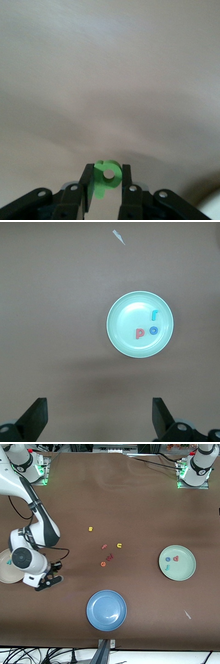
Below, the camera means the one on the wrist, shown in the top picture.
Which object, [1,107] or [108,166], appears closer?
[108,166]

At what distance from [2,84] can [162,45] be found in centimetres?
18.9

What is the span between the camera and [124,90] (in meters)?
0.20

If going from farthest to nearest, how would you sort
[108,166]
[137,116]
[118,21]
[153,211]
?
[137,116] → [118,21] → [108,166] → [153,211]

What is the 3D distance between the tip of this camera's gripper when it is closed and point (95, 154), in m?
0.06

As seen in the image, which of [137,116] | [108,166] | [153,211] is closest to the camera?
[153,211]

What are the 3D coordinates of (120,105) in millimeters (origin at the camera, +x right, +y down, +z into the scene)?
(12, -5, 206)

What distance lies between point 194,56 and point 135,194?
0.15m

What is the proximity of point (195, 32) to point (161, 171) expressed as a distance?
6.54 inches

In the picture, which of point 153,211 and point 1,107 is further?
point 1,107

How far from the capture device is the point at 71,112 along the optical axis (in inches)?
8.42

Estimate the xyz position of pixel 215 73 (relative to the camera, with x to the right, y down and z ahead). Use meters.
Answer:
(0.116, -0.040, 0.188)

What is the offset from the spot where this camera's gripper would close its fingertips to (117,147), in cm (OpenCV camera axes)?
(1.0, -1.4, 5.4)

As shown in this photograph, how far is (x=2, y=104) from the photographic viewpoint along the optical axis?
221 mm

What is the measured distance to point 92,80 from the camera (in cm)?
20.3

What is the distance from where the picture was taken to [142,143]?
8.42 inches

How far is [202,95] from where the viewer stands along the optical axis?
194 millimetres

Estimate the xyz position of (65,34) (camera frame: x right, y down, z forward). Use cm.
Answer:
(-4.8, -8.2, 19.6)

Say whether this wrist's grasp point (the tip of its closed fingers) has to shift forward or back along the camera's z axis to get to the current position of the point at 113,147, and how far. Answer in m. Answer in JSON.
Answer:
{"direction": "forward", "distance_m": 0.055}

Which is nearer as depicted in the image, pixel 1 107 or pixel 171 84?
pixel 171 84

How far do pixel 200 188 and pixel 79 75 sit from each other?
0.20 metres

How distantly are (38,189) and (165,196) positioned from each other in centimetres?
8.0

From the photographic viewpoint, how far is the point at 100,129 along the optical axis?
0.21 meters

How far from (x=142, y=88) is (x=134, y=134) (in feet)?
0.18

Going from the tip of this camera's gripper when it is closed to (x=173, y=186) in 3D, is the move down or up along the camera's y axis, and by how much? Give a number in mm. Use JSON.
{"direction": "down", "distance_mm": 38}

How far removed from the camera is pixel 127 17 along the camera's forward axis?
18.5cm

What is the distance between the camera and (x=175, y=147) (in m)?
0.21
